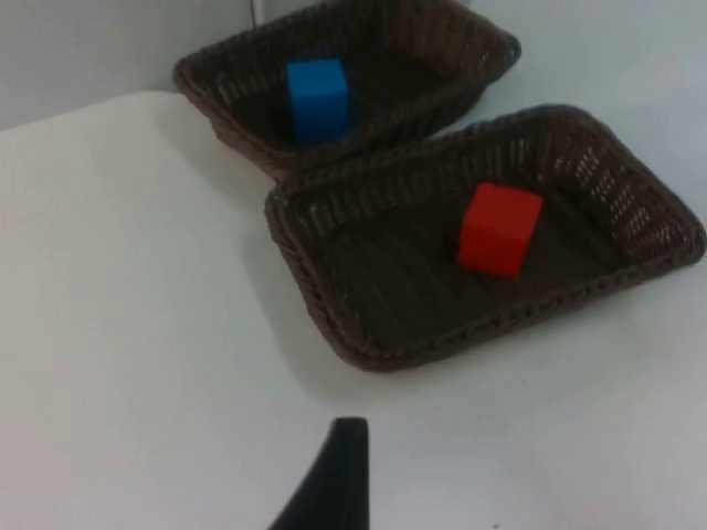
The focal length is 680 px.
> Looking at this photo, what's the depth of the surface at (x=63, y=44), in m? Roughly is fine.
Its depth is about 0.64 m.
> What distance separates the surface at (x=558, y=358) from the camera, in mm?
Depth: 499 mm.
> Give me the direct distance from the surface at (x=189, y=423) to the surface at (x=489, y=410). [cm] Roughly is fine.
It's about 21 cm.
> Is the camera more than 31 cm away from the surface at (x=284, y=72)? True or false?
True
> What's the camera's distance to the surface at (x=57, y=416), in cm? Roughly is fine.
Somewhere near 47 cm.
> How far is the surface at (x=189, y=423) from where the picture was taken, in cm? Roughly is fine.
Its depth is about 46 cm.
